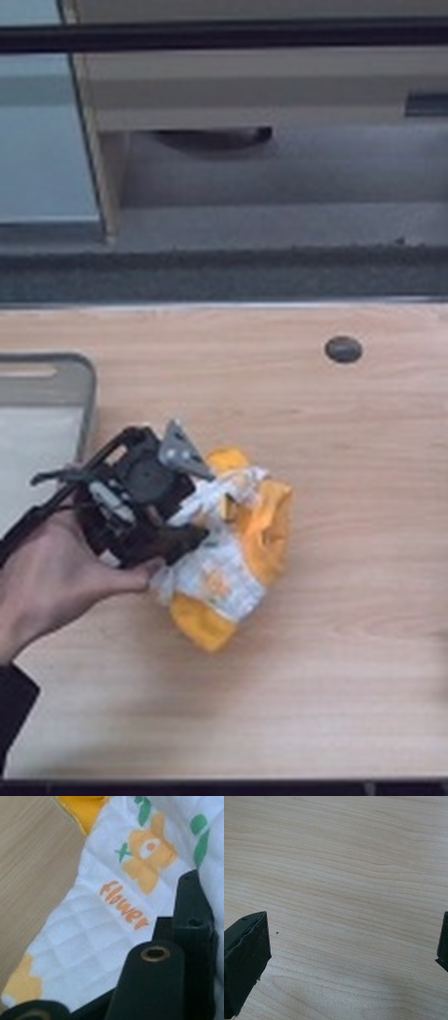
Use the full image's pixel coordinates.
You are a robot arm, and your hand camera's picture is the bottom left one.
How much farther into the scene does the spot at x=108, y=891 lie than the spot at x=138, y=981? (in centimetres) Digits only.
7.3
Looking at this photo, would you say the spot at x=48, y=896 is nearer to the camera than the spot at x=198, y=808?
No
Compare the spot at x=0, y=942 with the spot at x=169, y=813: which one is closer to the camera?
spot at x=169, y=813
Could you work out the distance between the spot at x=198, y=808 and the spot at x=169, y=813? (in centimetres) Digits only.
2.8
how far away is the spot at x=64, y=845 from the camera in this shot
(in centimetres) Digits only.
29.7
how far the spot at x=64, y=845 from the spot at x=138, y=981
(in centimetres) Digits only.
24.4
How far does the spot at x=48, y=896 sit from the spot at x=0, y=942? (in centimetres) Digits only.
4.9
